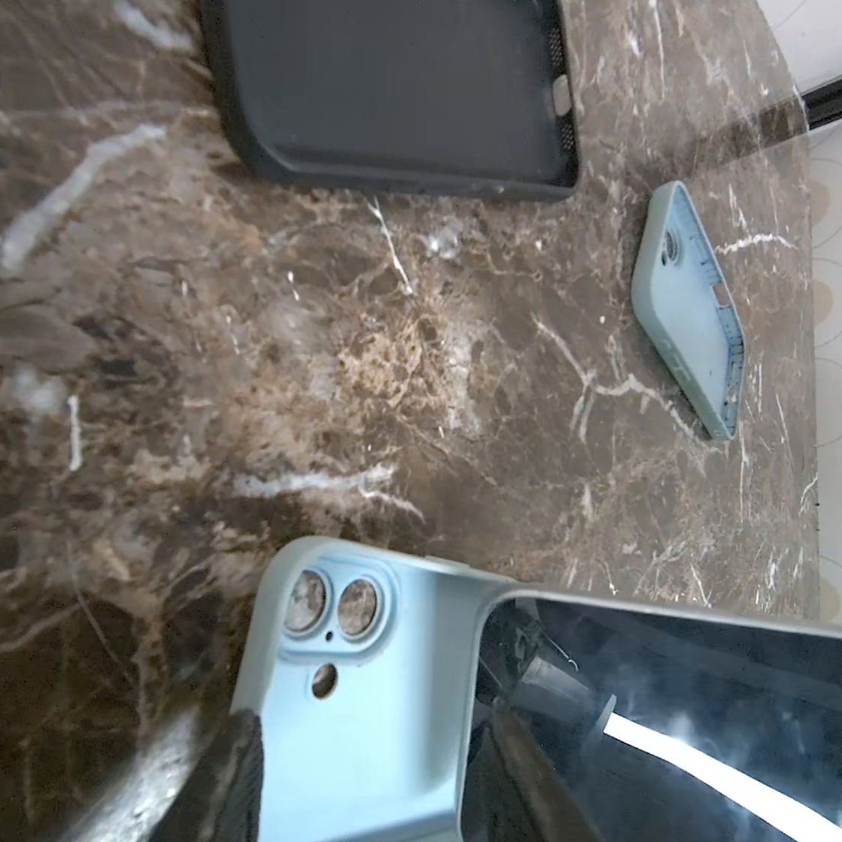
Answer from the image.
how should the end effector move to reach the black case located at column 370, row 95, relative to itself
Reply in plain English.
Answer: The TCP reaches the black case located at column 370, row 95 after a tool-frame translation of 0.2 centimeters to the right, 10.6 centimeters up and 9.8 centimeters forward.
